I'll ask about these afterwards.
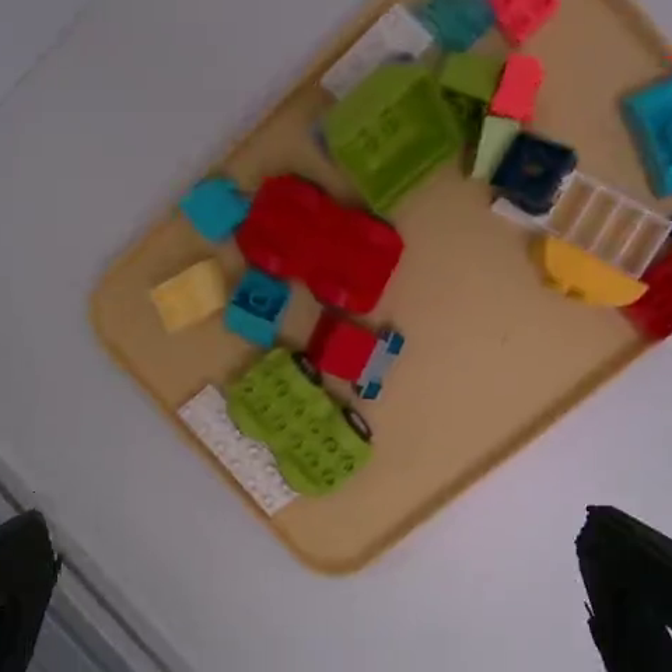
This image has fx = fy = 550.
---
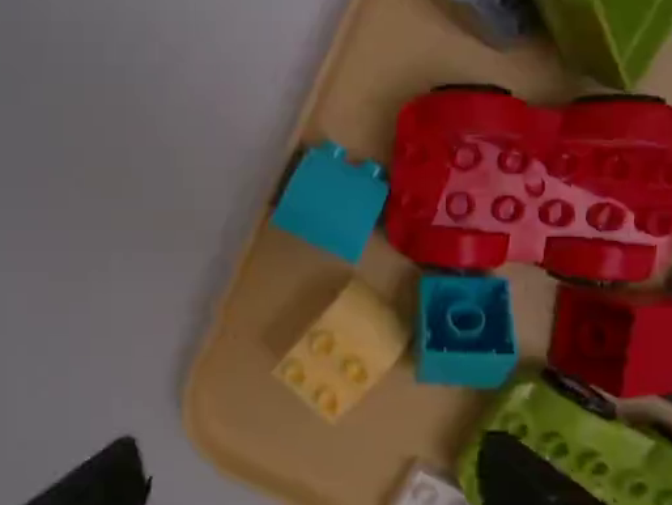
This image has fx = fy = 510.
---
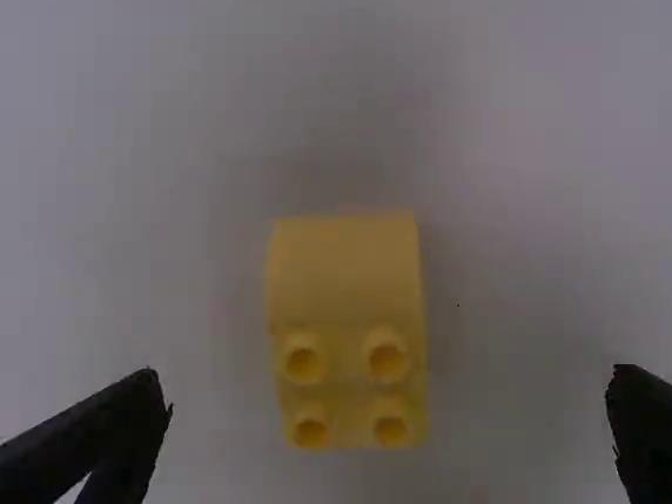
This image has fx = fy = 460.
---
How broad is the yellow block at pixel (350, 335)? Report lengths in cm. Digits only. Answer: 3.1
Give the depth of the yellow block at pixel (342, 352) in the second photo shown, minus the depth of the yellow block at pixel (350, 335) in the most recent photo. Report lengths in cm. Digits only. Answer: 10.4
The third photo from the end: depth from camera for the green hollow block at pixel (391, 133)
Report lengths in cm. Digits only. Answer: 32.0
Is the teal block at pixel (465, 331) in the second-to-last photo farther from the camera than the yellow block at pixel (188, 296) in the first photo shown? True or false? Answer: false
